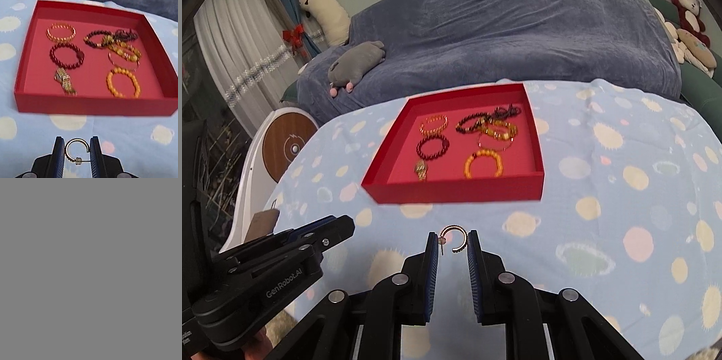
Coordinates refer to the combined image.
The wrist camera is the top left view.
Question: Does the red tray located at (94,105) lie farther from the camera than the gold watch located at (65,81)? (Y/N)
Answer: N

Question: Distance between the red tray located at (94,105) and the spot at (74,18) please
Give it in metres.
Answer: 0.236 metres

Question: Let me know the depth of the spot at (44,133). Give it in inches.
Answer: 9.1 inches

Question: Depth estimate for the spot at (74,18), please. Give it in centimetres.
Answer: 39.1 centimetres

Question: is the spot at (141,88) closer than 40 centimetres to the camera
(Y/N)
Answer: Y

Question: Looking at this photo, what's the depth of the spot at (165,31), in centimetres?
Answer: 47.0 centimetres

